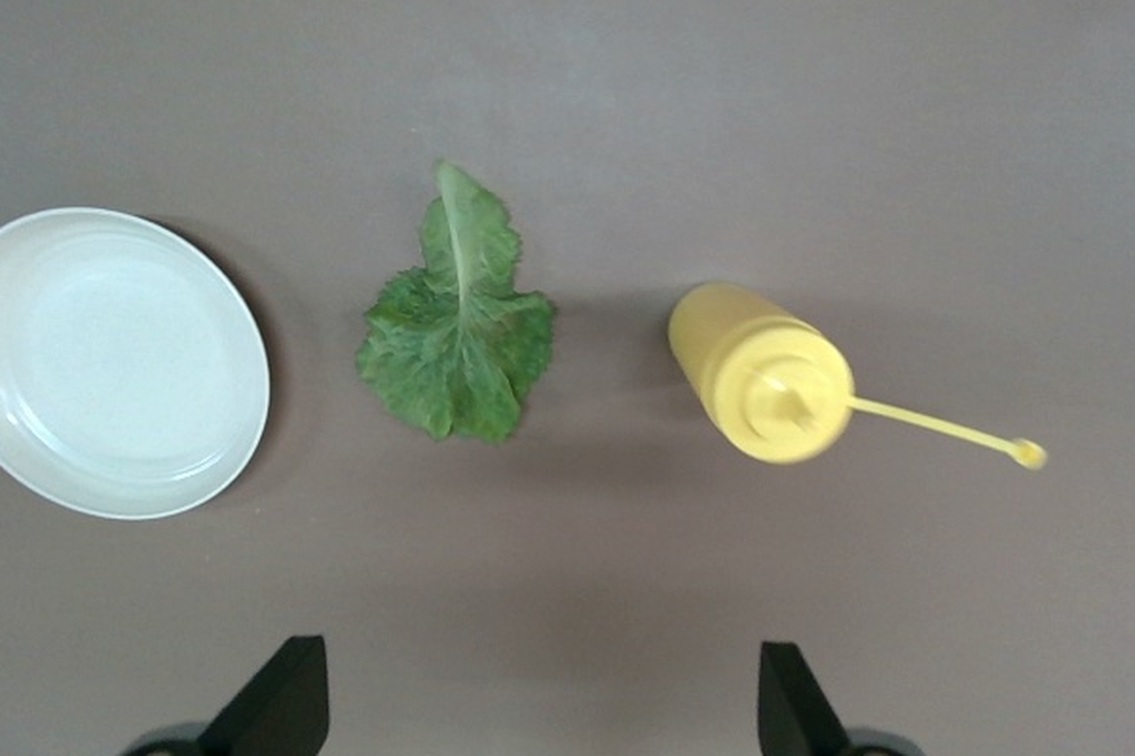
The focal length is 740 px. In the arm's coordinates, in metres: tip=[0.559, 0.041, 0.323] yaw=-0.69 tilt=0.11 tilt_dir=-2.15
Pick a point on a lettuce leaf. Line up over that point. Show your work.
Lettuce leaf: at (452, 356)
Spot straight below the gripper: (570, 370)
Error right in the image ≈ -0.073 m
Error up in the image ≈ 0.015 m
Image right, in the arm's axes = (cos(yaw), sin(yaw)) = (cos(-0.69), sin(-0.69)) = (0.771, -0.637)
Image up, in the arm's axes = (-sin(yaw), cos(yaw)) = (0.637, 0.771)
Move = error right × image right + error up × image up = -0.073 × (0.771, -0.637) + 0.015 × (0.637, 0.771) = (-0.047, 0.058) m
New position = tip + move = (0.559, 0.041) + (-0.047, 0.058) = (0.512, 0.099) m
Length of the move = √((-0.047)² + 0.058²) = 0.075 m
Lined up before the move (within 0.02 m)? 0.075 ≥ 0.02, so no
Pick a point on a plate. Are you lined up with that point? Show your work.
Plate: at (128, 365)
Spot straight below the gripper: (570, 370)
Error right in the image ≈ -0.286 m
Error up in the image ≈ 0.010 m
Image right, in the arm's axes = (cos(yaw), sin(yaw)) = (cos(-0.69), sin(-0.69)) = (0.771, -0.637)
Image up, in the arm's axes = (-sin(yaw), cos(yaw)) = (0.637, 0.771)
Move = error right × image right + error up × image up = -0.286 × (0.771, -0.637) + 0.010 × (0.637, 0.771) = (-0.214, 0.190) m
New position = tip + move = (0.559, 0.041) + (-0.214, 0.190) = (0.345, 0.231) m
Length of the move = √((-0.214)² + 0.190²) = 0.286 m
Lined up (within 0.02 m)? 0.286 ≥ 0.02, so no
